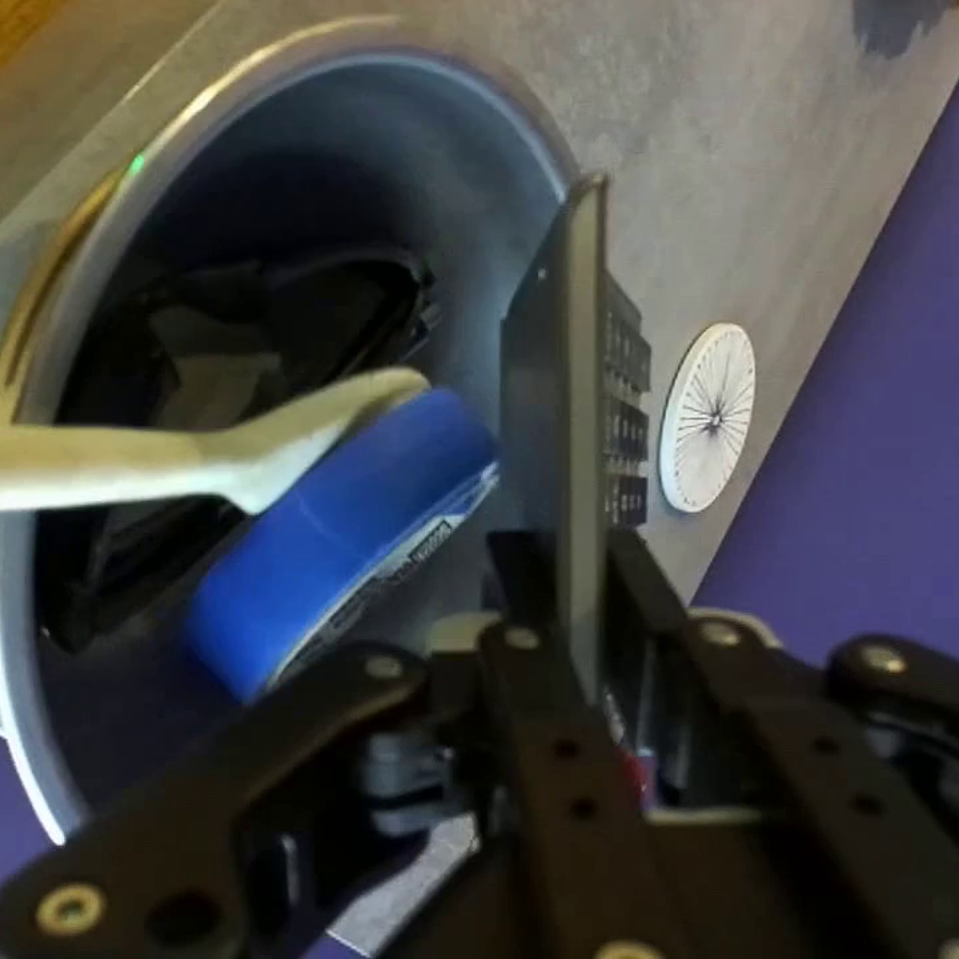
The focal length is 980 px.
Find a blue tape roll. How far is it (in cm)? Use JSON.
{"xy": [352, 533], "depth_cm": 20.7}
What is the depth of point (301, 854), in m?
0.104
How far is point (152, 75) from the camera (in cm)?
23.2
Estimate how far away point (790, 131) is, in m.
0.543
